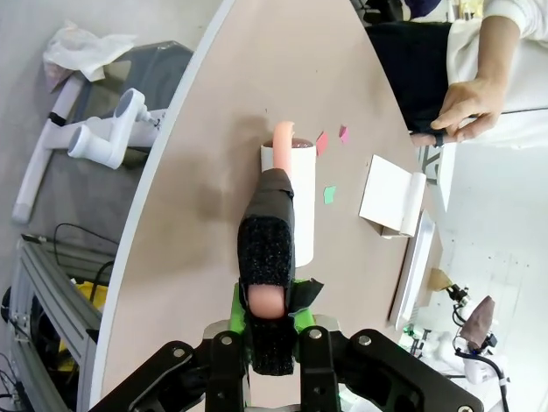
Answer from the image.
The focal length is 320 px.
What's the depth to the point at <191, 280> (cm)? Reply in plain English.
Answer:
From the lens, the point at <191, 280> is about 22.5 cm away.
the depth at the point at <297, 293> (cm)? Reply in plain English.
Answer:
In camera coordinates, the point at <297, 293> has a depth of 12.2 cm.
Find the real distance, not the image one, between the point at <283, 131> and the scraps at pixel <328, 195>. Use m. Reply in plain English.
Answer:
The distance separating the point at <283, 131> and the scraps at pixel <328, 195> is roughly 0.167 m.
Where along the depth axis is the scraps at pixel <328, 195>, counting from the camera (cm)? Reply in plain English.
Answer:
Relative to the camera, the scraps at pixel <328, 195> sits at a depth of 37.9 cm.
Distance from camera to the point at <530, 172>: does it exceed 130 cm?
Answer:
yes
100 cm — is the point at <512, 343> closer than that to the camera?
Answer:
no
